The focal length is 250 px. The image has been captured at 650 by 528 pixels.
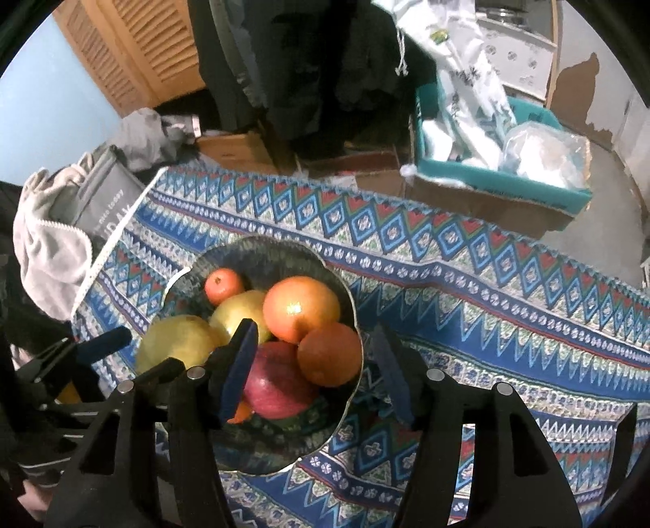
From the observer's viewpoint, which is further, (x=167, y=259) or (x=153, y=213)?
(x=153, y=213)

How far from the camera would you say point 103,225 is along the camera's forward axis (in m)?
0.453

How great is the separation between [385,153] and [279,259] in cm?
52.3

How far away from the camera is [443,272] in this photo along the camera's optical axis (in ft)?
0.685

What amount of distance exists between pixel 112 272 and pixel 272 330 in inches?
14.93

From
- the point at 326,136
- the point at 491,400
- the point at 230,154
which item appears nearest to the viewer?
the point at 491,400

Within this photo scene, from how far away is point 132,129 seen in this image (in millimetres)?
569

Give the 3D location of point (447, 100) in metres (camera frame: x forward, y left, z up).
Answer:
(0.308, -0.221, 0.268)

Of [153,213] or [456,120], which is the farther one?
[153,213]

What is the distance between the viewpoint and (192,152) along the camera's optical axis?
2.641 feet

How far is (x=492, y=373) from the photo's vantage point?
17.2 centimetres

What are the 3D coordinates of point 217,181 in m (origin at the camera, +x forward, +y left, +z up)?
(0.374, 0.157, 0.132)

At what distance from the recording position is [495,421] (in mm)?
49

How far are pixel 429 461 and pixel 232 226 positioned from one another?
348 mm

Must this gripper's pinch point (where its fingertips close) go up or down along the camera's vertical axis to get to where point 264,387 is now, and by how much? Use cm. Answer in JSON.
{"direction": "down", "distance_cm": 5.8}

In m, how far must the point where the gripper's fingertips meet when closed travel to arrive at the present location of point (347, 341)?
0.043

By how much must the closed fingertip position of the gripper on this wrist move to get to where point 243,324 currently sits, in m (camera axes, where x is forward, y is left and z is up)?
(-0.017, 0.034, 0.008)

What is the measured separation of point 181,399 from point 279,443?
0.642 feet

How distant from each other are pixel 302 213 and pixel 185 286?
0.573 ft

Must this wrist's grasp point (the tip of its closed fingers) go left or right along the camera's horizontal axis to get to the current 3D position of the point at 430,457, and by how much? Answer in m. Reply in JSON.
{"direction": "right", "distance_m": 0.027}

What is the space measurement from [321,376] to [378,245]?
15.7cm

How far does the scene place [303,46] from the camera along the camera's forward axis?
0.312 metres

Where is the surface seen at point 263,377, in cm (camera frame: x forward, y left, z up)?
(17.3, 3.8, -8.7)

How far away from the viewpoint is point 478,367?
0.175 metres

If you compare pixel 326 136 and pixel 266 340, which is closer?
pixel 266 340

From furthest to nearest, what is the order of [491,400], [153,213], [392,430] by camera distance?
[153,213] → [392,430] → [491,400]

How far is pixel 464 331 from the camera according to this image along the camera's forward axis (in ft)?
0.621
